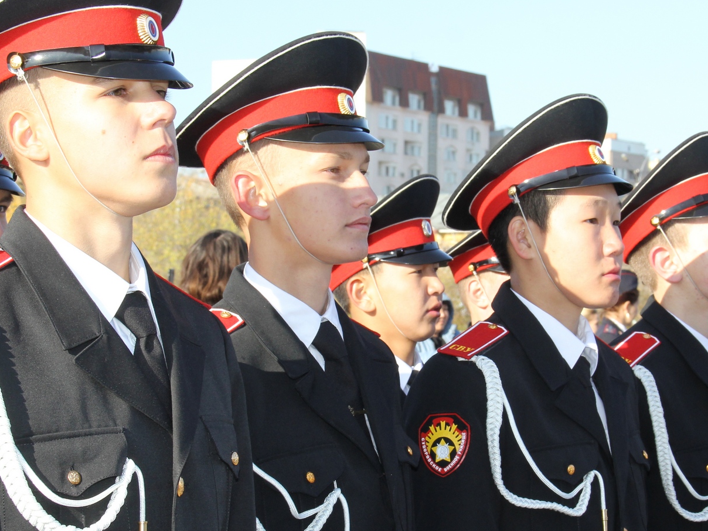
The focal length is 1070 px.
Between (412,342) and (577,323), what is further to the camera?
(412,342)

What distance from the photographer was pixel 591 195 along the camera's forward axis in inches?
149

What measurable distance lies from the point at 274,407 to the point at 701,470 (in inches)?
69.5

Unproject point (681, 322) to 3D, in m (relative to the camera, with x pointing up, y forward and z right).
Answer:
(-0.23, 4.19, 1.30)

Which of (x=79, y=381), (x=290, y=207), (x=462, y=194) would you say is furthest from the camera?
(x=462, y=194)

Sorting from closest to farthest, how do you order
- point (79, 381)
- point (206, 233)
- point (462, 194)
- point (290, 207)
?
1. point (79, 381)
2. point (290, 207)
3. point (462, 194)
4. point (206, 233)

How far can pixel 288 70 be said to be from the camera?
3.37 meters

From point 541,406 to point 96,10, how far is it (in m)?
1.89

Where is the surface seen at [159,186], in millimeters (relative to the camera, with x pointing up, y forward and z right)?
(171, 2385, -421)

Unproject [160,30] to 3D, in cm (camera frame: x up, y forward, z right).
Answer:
(55, 258, -45)

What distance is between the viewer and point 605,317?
394 inches

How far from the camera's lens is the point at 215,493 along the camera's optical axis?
2315 millimetres

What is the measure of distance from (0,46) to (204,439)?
38.4 inches

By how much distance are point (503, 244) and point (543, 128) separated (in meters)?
0.45

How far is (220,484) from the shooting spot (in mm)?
2350

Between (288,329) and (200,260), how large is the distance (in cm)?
257

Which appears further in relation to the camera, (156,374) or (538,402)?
(538,402)

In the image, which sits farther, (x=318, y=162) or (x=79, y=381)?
(x=318, y=162)

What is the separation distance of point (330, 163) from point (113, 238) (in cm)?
107

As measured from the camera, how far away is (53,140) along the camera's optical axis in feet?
7.82

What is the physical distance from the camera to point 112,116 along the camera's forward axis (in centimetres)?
237

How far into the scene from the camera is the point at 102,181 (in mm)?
2348

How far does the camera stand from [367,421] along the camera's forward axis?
10.1ft
